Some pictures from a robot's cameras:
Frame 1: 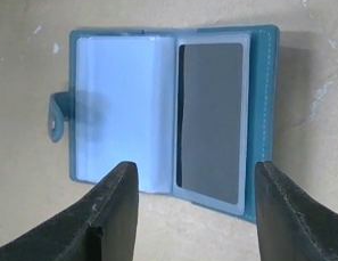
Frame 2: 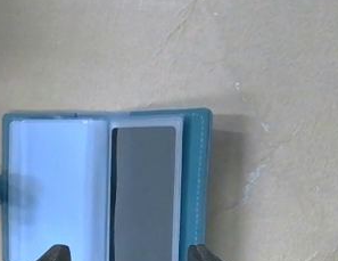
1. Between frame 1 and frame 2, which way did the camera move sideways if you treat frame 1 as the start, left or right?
right
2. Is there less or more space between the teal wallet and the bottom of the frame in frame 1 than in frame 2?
more
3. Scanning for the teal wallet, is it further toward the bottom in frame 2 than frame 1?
yes
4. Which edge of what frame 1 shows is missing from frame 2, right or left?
left
